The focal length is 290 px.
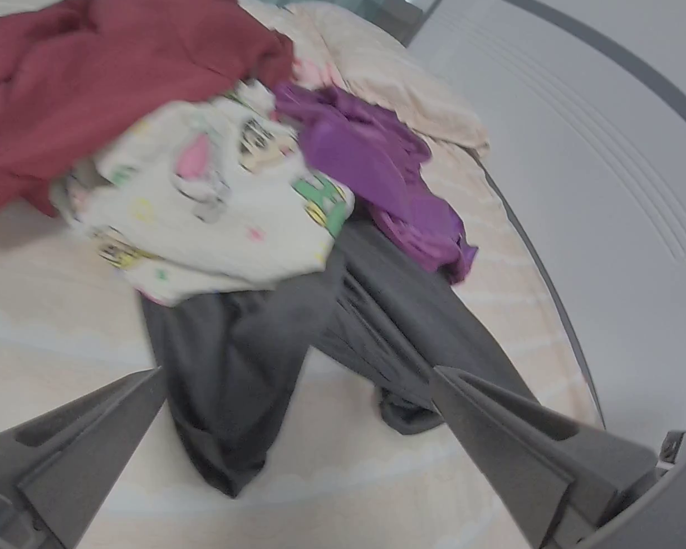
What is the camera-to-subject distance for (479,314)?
1.197 feet

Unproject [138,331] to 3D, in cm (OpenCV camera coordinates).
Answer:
(-11.5, 3.7, 14.0)

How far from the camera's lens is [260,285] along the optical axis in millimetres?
155

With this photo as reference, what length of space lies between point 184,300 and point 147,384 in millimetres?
81

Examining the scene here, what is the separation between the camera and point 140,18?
0.396 ft

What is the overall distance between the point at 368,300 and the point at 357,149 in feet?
0.348

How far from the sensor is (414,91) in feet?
1.732

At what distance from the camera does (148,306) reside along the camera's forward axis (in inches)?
5.76

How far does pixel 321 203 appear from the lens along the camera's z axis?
16.0cm

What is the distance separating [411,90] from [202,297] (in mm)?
585

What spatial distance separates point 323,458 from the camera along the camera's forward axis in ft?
0.556

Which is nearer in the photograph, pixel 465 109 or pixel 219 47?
pixel 219 47

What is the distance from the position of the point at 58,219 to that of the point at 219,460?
0.582 ft

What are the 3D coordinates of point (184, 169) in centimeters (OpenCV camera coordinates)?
(-7.2, -4.7, 11.3)

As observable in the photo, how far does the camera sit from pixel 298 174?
16.0 cm

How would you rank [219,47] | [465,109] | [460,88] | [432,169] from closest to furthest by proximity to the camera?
[219,47] → [432,169] → [465,109] → [460,88]

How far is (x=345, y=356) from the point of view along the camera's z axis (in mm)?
200

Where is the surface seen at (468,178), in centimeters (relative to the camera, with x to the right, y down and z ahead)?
(28.5, -20.5, 60.6)

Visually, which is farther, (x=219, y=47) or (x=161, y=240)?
(x=219, y=47)

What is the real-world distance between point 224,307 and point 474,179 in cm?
62.4

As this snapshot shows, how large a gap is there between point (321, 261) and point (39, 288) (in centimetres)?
16.8

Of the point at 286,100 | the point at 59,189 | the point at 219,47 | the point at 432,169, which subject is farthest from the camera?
the point at 432,169

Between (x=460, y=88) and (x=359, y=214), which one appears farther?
(x=460, y=88)
